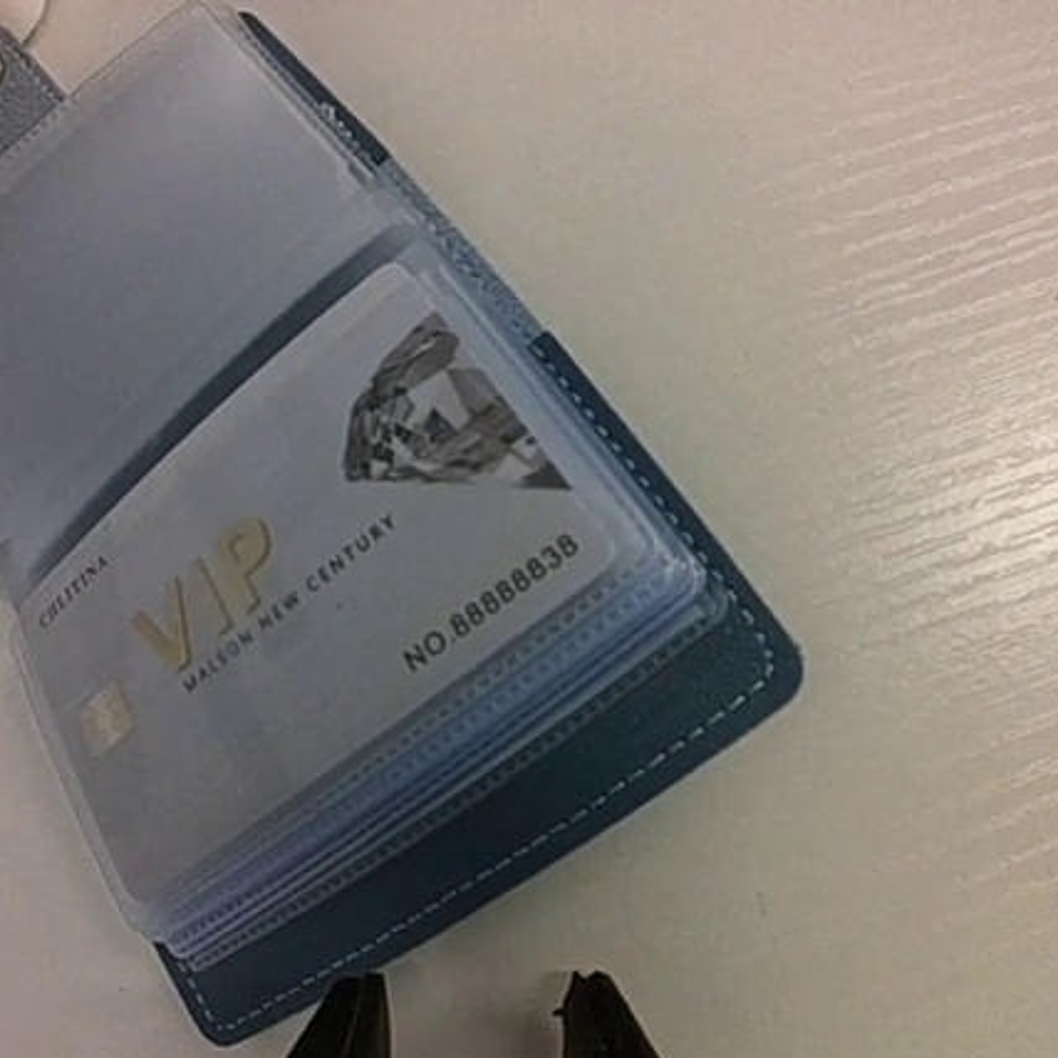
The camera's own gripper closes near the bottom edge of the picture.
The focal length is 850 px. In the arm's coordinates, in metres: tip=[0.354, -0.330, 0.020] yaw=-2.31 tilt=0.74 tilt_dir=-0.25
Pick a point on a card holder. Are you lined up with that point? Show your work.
Card holder: pixel (377, 618)
Spot straight below the gripper: (506, 991)
Offset right in the picture ≈ -0.011 m
Offset up in the picture ≈ 0.049 m
Picture right, in the arm's axes = (cos(yaw), sin(yaw)) = (cos(-2.31), sin(-2.31)) = (-0.674, -0.739)
Picture up, in the arm's axes = (-sin(yaw), cos(yaw)) = (0.739, -0.674)
Move = offset right × picture right + offset up × picture up = -0.011 × (-0.674, -0.739) + 0.049 × (0.739, -0.674) = (0.044, -0.025) m
Goal = tip + move = (0.354, -0.330) + (0.044, -0.025) = (0.398, -0.355) m
Distance to move = √(0.044² + (-0.025)²) = 0.051 m
Lined up (within 0.02 m)? 0.051 ≥ 0.02, so no
